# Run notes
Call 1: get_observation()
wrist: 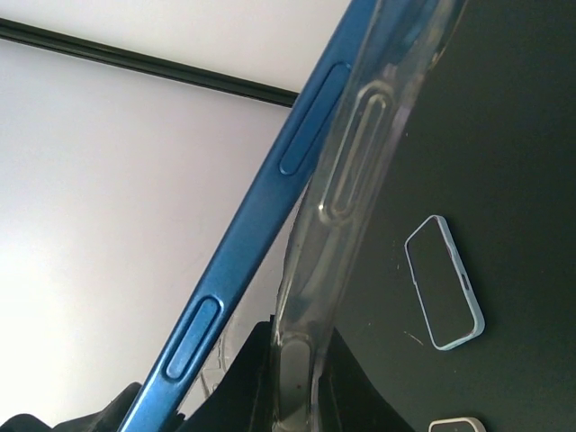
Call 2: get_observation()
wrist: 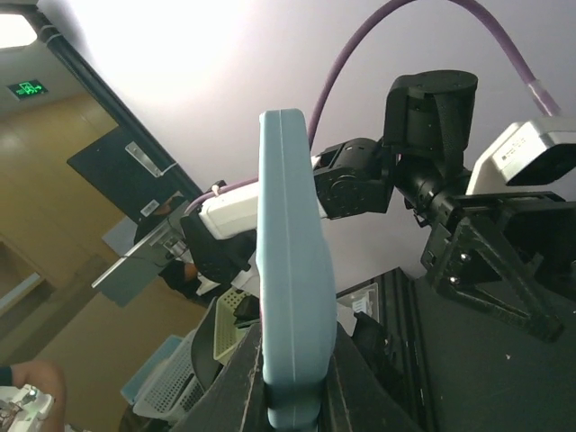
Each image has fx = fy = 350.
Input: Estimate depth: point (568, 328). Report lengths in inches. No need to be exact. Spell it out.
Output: Nineteen inches.
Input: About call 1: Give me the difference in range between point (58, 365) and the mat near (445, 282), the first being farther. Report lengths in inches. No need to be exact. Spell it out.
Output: Eleven inches.
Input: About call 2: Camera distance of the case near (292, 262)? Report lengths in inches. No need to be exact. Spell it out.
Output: Three inches.
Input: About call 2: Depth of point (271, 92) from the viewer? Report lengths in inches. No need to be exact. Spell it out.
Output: Twenty-seven inches.
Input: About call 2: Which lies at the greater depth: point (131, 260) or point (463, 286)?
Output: Point (131, 260).
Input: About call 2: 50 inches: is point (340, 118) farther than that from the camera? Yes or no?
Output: No.
